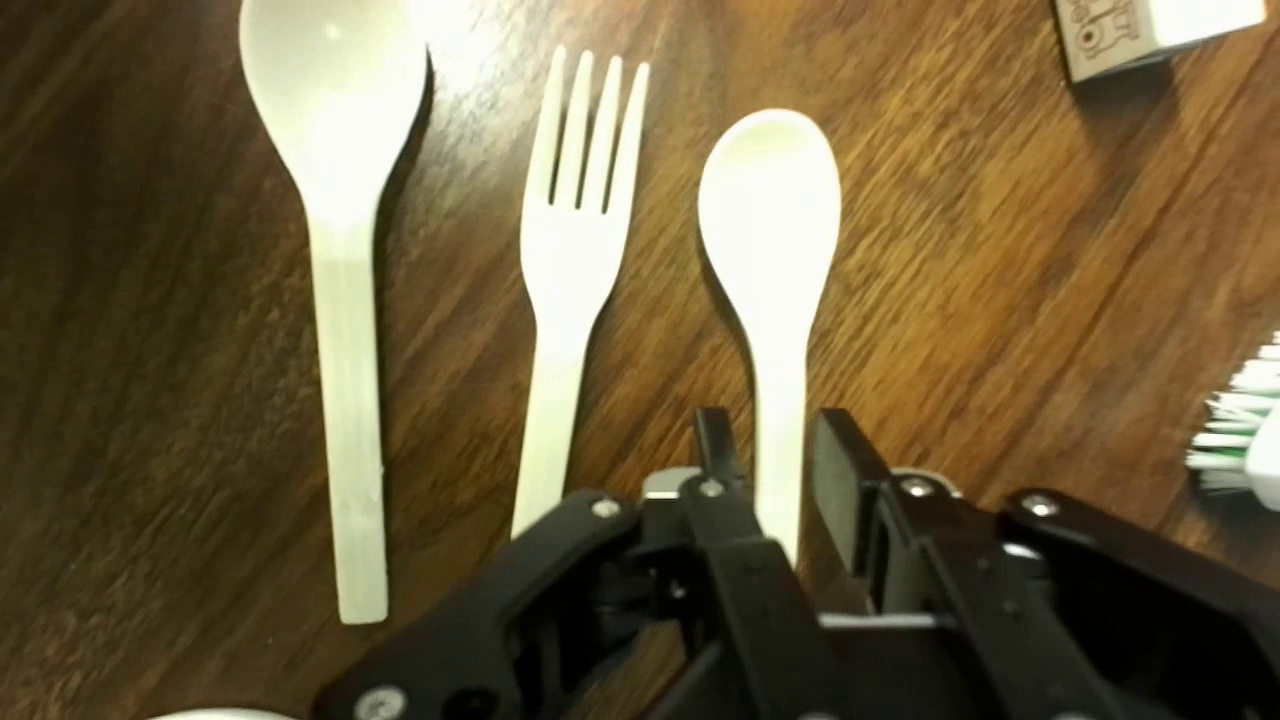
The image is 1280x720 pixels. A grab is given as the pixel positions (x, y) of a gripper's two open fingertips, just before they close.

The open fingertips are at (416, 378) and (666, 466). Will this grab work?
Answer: Yes

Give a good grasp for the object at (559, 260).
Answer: [[457, 327], [654, 355]]

